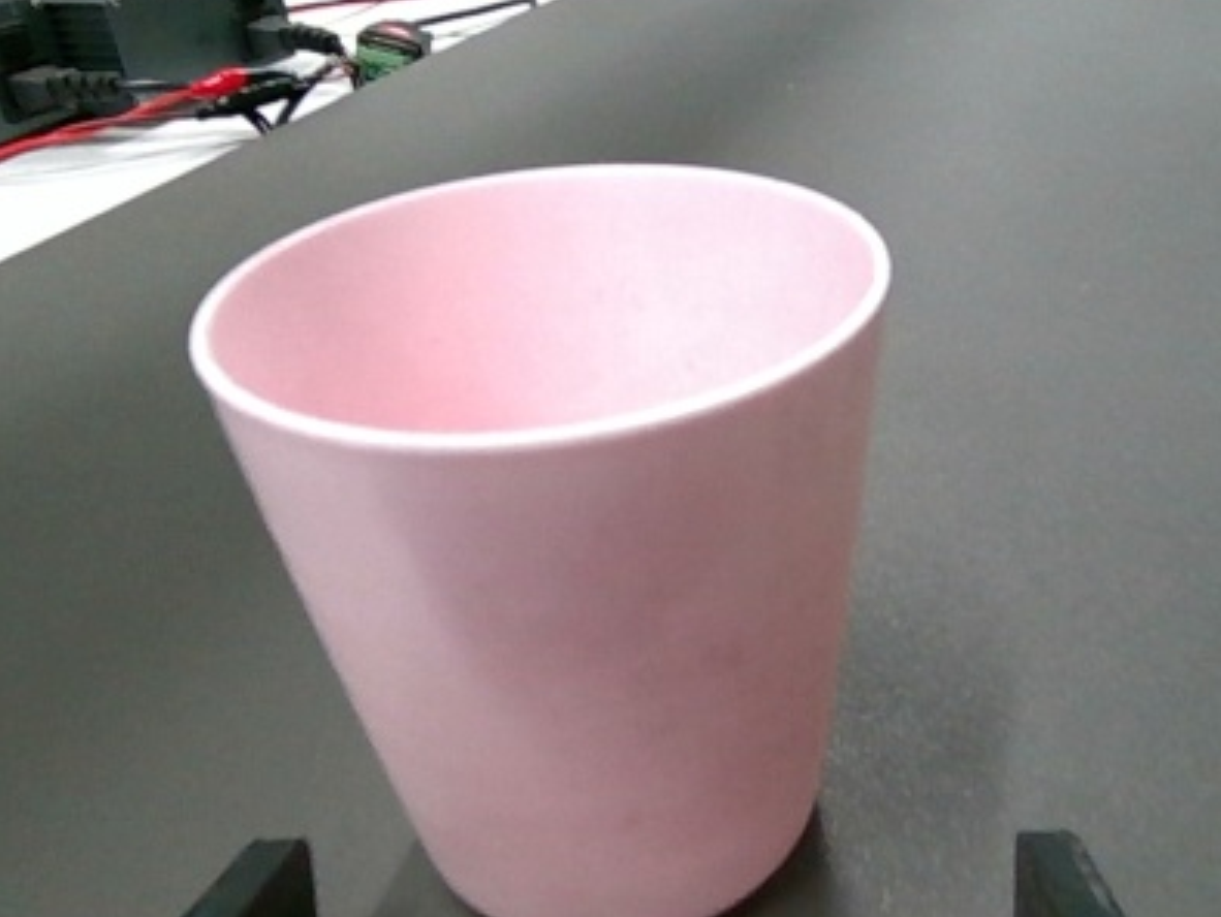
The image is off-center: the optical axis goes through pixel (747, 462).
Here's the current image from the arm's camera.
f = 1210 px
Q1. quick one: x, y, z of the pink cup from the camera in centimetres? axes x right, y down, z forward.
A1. (-1.0, 1.0, 11.4)

